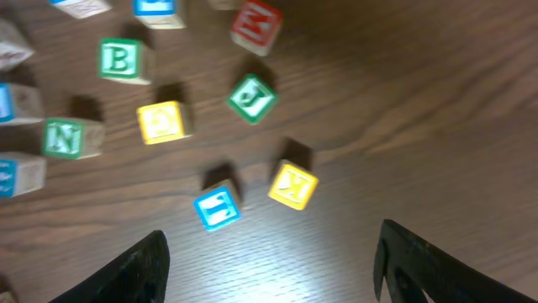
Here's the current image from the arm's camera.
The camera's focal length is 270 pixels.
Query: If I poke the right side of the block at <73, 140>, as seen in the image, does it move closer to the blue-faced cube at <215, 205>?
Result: no
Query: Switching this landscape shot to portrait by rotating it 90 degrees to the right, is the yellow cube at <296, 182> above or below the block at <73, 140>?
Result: below
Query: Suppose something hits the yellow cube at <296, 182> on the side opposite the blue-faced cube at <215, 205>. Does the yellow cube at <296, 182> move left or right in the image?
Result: left
